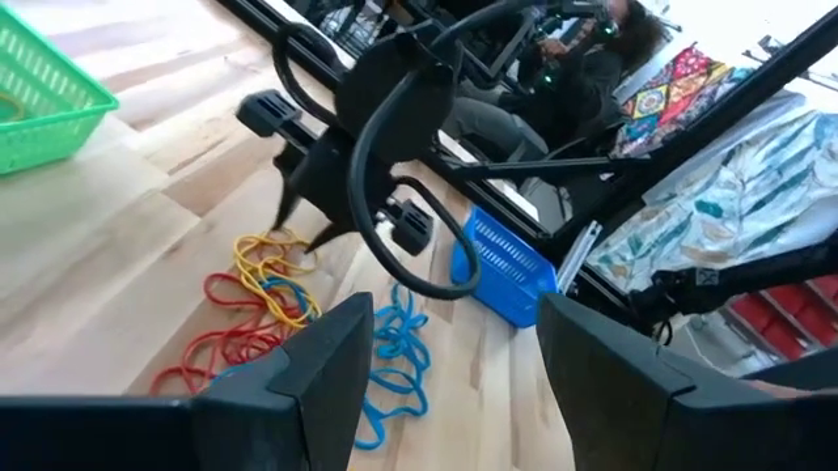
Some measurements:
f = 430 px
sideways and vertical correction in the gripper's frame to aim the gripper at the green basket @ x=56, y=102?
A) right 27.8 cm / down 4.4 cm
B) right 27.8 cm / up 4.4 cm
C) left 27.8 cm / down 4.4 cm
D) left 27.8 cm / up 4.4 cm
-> D
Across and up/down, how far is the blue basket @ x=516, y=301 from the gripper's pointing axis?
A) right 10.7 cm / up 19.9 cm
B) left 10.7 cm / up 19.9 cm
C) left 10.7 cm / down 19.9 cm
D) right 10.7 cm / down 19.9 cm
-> D
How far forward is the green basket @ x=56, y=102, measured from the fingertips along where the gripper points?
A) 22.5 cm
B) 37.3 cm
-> A
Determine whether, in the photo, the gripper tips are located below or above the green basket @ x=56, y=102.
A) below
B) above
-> A
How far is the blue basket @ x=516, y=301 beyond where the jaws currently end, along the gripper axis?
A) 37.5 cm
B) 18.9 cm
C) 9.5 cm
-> A
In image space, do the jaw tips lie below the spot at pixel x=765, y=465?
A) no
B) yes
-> A
